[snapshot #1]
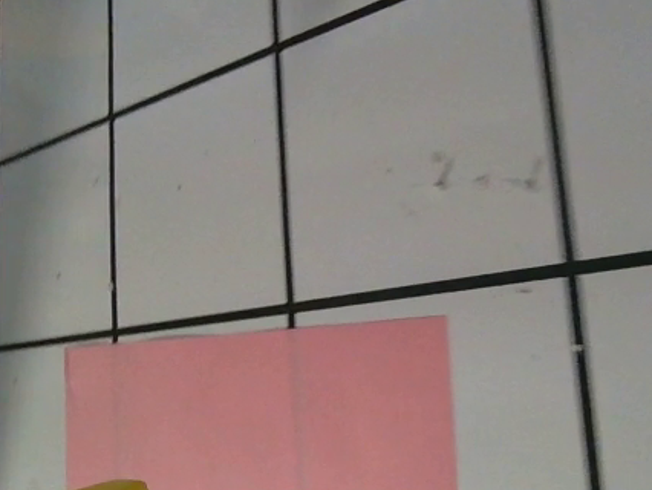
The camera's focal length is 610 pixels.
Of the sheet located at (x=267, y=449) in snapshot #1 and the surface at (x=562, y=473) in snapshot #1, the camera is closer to the surface at (x=562, y=473) in snapshot #1.
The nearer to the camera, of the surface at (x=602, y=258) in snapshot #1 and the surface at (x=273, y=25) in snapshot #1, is the surface at (x=602, y=258) in snapshot #1.
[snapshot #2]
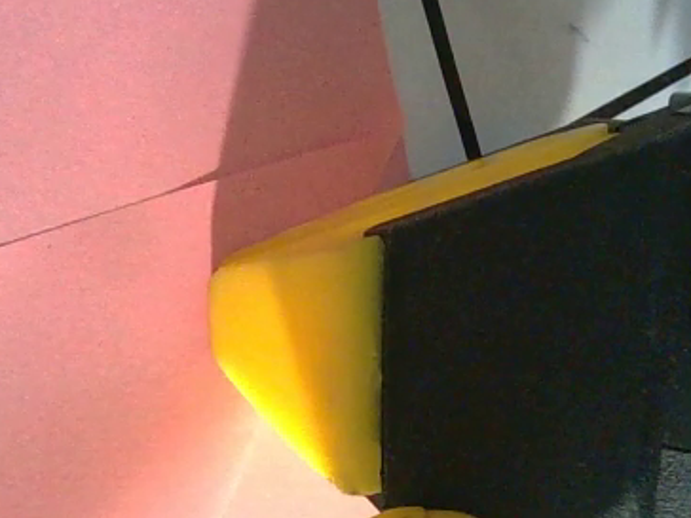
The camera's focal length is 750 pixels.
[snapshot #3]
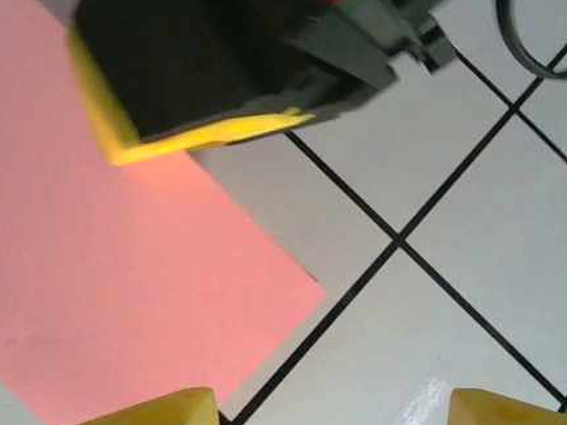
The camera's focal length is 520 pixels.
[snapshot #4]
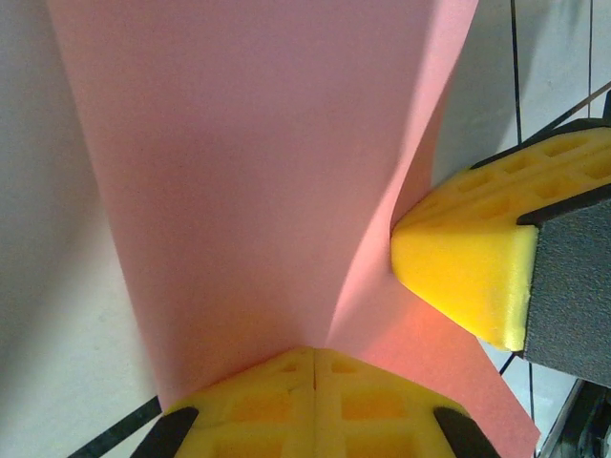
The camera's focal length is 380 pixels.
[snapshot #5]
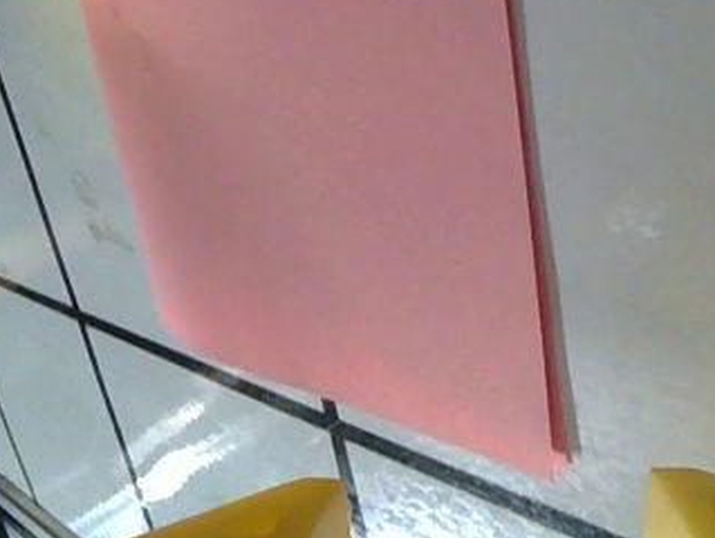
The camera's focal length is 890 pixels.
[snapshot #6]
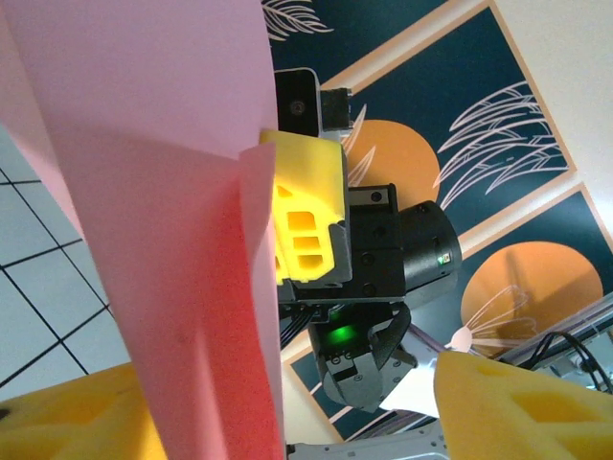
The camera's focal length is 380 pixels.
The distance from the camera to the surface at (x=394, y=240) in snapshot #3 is 21.6 cm.
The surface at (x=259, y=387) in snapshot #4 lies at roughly 7.2 cm from the camera.
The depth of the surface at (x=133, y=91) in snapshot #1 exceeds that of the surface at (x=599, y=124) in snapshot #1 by 12.4 cm.
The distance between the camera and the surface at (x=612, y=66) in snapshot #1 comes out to 16.3 cm.
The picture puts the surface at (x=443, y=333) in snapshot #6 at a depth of 70.8 cm.
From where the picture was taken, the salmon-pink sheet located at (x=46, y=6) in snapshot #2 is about 10.2 cm away.
